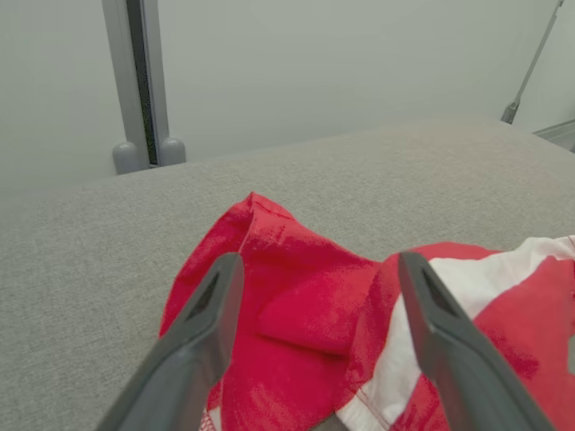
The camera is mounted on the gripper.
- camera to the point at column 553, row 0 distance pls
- 98.7 cm.
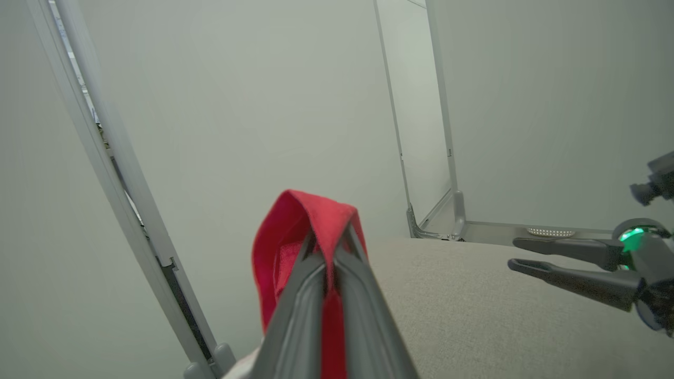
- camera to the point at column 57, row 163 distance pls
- 44.1 cm.
